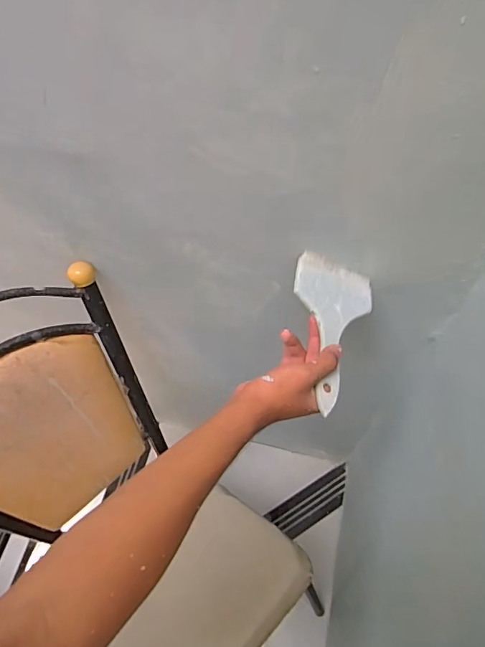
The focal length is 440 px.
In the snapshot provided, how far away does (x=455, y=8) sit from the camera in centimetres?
28.6

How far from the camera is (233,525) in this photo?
84.0 centimetres

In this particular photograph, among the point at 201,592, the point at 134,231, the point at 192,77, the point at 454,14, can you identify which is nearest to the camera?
the point at 454,14

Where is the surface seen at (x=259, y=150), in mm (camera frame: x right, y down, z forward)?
(16, -163, 419)

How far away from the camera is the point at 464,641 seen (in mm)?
1008

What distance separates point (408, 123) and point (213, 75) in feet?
0.541

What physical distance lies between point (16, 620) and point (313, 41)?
43.7 cm

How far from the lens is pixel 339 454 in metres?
1.384

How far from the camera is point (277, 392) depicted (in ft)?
1.489

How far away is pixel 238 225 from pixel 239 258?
0.070 metres

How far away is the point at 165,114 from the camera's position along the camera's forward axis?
410mm

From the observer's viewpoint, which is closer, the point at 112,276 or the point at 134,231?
the point at 134,231

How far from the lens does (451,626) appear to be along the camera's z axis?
40.31 inches

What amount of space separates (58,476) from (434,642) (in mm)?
949

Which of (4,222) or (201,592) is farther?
(201,592)

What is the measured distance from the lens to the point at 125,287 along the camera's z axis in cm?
73.5

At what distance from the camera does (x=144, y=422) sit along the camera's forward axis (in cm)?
87.0

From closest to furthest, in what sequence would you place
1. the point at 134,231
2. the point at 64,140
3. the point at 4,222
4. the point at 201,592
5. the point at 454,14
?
the point at 454,14
the point at 64,140
the point at 134,231
the point at 4,222
the point at 201,592

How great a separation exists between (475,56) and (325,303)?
277 millimetres

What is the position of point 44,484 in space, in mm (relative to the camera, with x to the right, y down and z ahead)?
(-341, 277, 763)

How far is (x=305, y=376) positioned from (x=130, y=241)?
0.317 metres

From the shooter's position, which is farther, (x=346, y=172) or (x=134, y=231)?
(x=134, y=231)

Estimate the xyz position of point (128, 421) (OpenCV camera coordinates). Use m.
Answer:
(-0.214, 0.184, 0.836)
